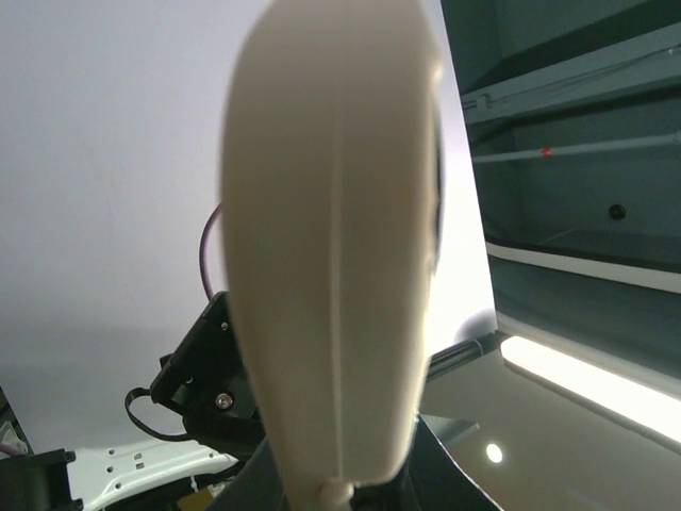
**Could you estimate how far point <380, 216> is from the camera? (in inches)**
2.5 inches

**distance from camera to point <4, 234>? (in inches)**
23.8 inches

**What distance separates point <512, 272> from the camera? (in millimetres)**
3295 millimetres

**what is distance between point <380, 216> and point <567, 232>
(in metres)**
3.224 metres

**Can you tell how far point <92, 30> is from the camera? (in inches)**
24.3 inches

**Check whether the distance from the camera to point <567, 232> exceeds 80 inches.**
yes

